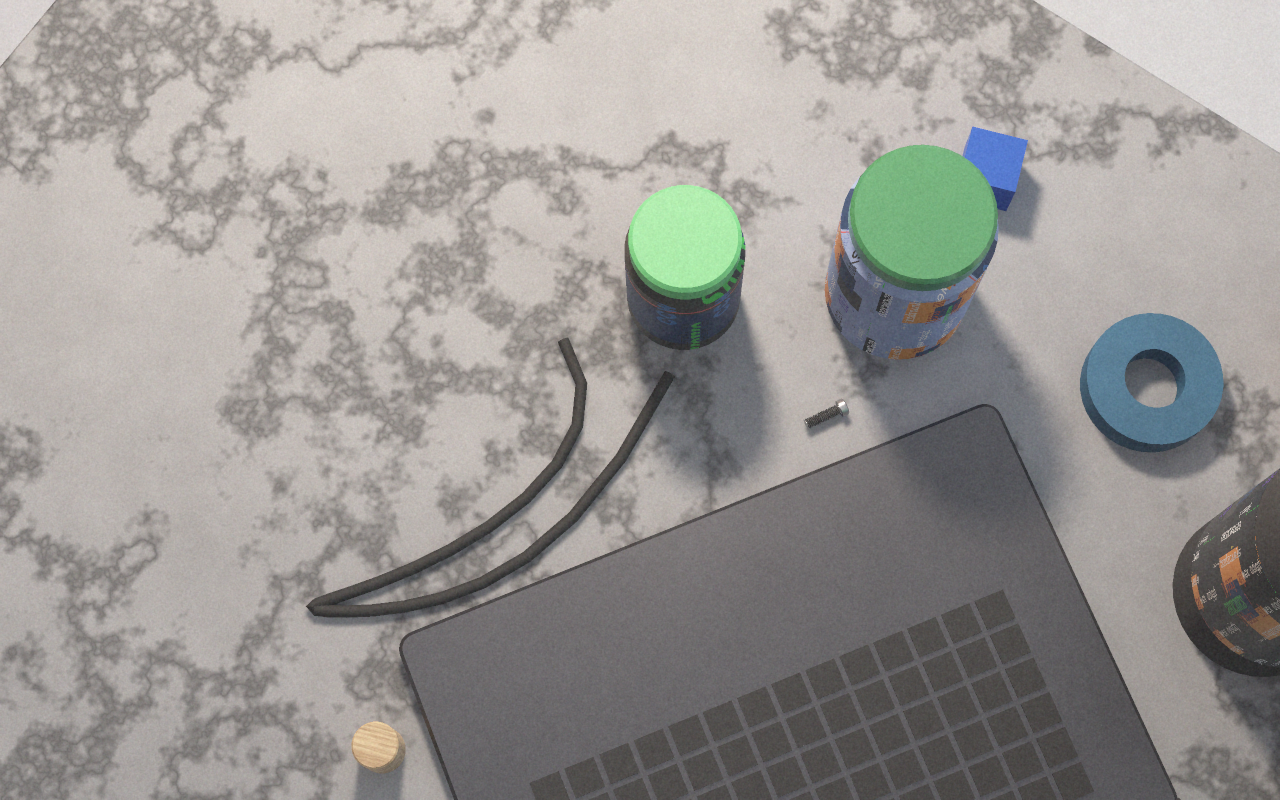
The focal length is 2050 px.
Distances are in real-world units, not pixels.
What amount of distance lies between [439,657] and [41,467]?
0.241 meters

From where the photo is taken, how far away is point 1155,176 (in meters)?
1.129

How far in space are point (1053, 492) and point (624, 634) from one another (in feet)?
0.787

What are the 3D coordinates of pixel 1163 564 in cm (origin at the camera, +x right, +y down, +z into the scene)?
(27.5, 8.6, 107.5)

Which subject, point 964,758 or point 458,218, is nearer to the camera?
point 964,758

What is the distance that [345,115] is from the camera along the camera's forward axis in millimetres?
1144

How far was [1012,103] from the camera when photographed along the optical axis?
1.140 metres

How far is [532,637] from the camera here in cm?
105.7

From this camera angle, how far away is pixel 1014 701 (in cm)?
104.6

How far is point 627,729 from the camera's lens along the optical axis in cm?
104.5

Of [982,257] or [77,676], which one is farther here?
[77,676]

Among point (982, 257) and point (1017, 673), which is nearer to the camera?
point (982, 257)

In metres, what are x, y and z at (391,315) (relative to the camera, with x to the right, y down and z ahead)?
(-0.135, -0.046, 1.114)

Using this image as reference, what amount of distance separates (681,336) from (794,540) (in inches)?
4.81

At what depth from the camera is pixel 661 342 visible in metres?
1.096

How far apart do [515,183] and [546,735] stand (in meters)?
0.305

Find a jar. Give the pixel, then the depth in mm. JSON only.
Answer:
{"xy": [910, 251], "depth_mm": 982}

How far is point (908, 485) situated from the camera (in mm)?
1075
